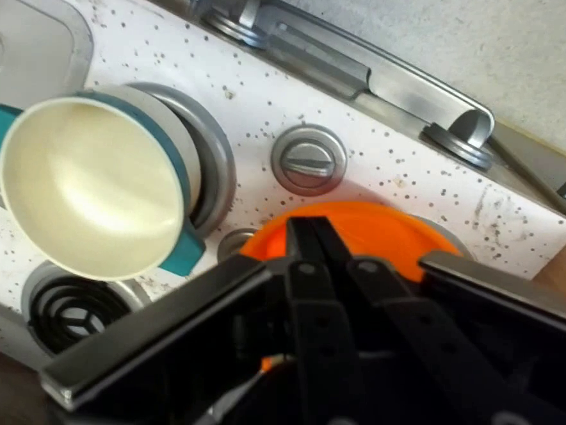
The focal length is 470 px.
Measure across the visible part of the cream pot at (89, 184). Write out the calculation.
Real size: about 12.8 cm
Edge pixels: (93, 89), (107, 280)
Apparent size = sqrt((107 - 93)^2 + (280 - 89)^2) = 192 px
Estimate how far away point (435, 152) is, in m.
0.319
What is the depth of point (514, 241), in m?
0.330
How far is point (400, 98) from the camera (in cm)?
43.6
